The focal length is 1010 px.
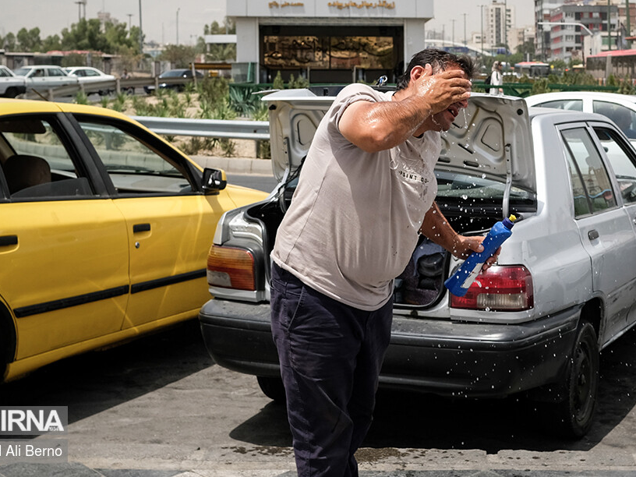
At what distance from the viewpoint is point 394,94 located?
299 centimetres

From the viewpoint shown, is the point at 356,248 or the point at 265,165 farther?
the point at 265,165

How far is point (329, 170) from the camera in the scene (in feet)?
9.59

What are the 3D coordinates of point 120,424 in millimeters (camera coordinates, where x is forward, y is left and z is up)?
(5221, 1009, -951)

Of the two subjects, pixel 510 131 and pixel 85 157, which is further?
pixel 85 157

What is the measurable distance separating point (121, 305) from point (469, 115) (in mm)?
2196

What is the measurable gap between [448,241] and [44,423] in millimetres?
2587

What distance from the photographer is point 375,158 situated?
2.89m

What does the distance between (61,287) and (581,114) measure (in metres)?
3.04

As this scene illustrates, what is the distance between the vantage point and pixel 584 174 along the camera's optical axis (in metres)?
5.42

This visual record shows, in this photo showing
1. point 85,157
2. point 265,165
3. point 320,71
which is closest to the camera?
point 85,157

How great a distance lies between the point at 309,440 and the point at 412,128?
104 cm

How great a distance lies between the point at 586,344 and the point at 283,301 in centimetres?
236

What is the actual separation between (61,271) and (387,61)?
47.2 m

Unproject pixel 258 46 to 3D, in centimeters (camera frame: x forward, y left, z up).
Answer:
(4935, 286, 926)

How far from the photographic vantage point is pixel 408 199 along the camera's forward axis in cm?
300

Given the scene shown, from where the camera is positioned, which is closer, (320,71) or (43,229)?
(43,229)

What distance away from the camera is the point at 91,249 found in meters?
5.42

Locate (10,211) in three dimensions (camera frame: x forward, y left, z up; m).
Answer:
(5.03, 1.50, 0.13)

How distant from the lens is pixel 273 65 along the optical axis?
165ft

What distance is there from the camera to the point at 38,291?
16.6 ft

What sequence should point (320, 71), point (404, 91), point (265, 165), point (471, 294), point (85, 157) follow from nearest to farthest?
point (404, 91), point (471, 294), point (85, 157), point (265, 165), point (320, 71)

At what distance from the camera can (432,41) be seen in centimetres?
7540
